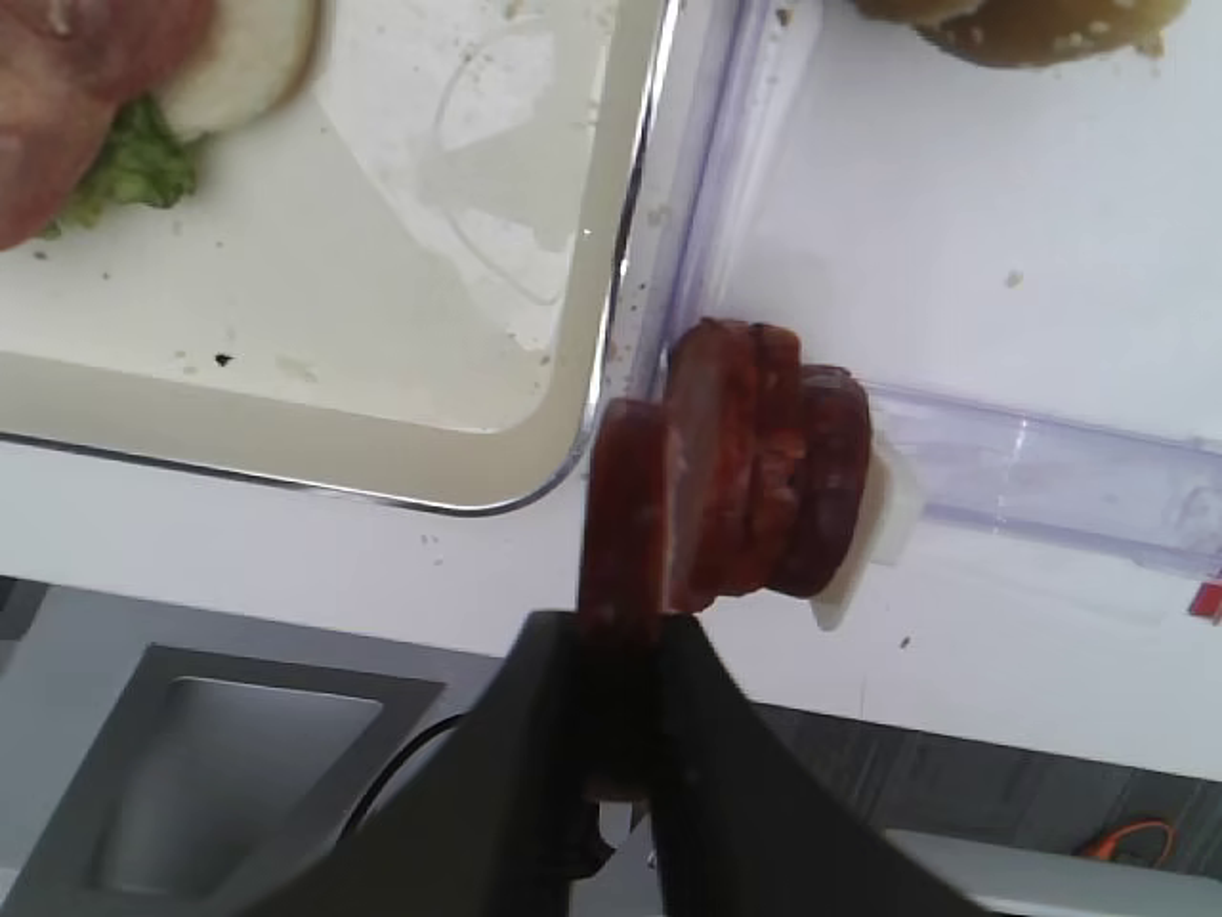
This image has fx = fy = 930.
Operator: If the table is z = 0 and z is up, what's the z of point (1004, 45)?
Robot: Around 56 millimeters
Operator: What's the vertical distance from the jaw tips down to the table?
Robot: Around 123 millimeters
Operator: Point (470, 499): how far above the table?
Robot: Around 24 millimeters
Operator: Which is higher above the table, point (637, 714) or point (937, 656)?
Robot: Point (637, 714)
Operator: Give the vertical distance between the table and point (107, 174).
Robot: Around 20 millimeters
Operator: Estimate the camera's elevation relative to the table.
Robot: Around 216 millimeters
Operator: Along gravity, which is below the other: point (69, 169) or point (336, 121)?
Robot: Point (336, 121)
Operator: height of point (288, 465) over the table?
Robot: Around 22 millimeters
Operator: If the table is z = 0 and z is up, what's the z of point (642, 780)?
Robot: Around 136 millimeters
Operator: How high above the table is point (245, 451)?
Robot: Around 20 millimeters
